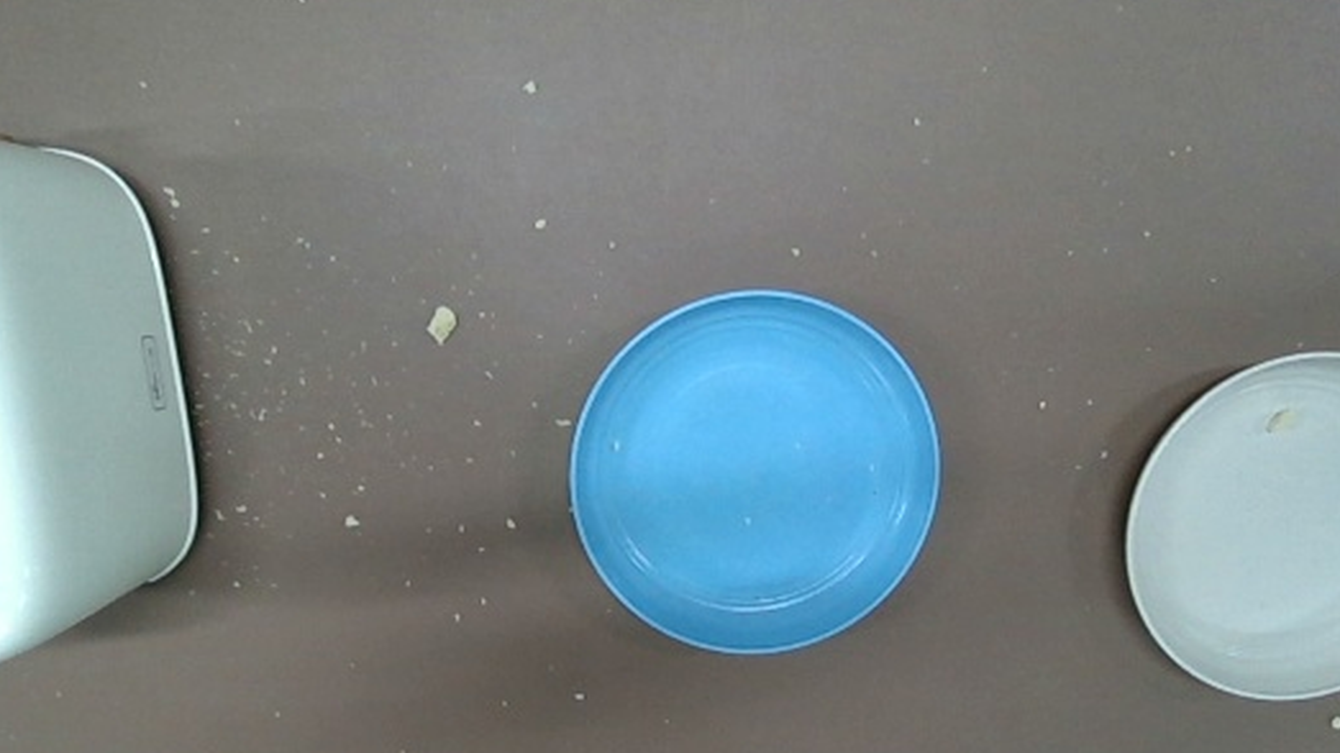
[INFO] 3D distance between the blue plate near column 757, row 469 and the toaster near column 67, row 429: 33.7 centimeters
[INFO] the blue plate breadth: 20.1 centimeters
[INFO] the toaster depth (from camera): 41.9 centimeters
